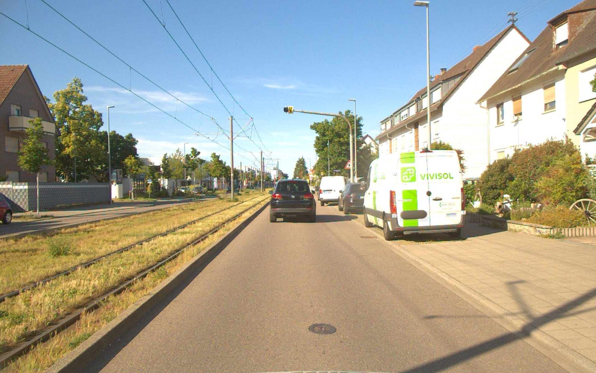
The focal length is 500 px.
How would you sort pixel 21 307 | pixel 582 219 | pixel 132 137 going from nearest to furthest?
pixel 21 307, pixel 582 219, pixel 132 137

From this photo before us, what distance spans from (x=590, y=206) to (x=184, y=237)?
1101cm

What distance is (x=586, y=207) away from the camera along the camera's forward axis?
42.9 feet

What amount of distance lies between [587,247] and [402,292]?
209 inches

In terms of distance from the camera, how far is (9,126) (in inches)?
1674

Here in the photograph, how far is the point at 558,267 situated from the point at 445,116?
106ft

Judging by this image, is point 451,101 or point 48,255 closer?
point 48,255

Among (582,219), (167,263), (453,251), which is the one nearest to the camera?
(167,263)

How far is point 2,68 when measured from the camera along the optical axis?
148 ft

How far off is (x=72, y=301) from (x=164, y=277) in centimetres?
160

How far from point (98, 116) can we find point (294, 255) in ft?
191

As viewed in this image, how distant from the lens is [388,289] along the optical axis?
24.8 ft

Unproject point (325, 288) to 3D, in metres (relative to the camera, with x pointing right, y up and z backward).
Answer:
(0.41, -1.46, -7.61)

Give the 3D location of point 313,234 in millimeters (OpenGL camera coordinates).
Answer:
(487, -1388, -15294)

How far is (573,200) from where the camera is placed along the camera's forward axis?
14307mm

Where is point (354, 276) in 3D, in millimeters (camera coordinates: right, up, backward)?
(958, -1447, -8502)

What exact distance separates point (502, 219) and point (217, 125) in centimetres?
3309

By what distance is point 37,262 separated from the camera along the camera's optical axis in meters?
10.5

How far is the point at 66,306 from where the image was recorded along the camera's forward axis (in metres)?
6.64

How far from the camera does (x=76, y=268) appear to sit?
380 inches

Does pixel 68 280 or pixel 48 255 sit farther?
pixel 48 255

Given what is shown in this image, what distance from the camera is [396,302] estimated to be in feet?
21.9

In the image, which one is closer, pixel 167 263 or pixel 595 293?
pixel 595 293
